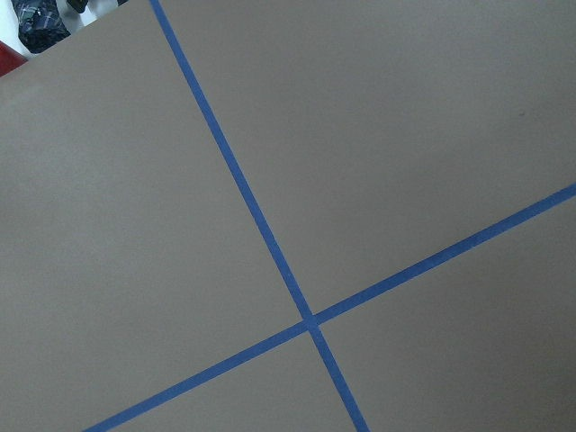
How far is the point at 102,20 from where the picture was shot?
46.6 centimetres

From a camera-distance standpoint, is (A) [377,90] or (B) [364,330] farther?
(A) [377,90]

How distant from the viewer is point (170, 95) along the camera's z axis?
44.0cm

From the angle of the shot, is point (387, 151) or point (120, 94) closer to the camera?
point (387, 151)

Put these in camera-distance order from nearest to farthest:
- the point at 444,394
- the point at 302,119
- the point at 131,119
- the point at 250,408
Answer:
the point at 444,394 < the point at 250,408 < the point at 302,119 < the point at 131,119

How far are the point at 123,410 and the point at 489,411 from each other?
333mm

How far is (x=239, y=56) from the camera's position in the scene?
434mm

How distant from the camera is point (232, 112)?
42.7 cm

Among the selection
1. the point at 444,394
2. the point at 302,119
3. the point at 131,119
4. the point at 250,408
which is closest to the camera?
the point at 444,394

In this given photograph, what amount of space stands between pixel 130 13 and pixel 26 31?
0.598 feet

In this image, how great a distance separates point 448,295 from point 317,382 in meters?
0.141

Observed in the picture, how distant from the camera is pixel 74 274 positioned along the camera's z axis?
430 mm

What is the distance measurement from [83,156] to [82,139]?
1.8 cm

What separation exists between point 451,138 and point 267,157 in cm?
17.4

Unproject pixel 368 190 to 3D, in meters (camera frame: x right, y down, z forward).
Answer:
(0.075, -0.027, 0.394)

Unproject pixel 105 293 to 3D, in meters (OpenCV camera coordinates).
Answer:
(-0.184, 0.076, 0.421)

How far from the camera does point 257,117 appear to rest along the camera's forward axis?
1.383 ft

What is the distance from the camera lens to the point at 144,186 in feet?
1.413

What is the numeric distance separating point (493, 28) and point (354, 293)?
0.933 ft

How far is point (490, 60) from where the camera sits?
39.3cm

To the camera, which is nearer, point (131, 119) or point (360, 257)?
point (360, 257)

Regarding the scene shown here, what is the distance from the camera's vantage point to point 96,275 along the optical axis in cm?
42.6

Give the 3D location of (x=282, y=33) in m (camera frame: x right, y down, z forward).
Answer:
(-0.006, -0.190, 0.430)
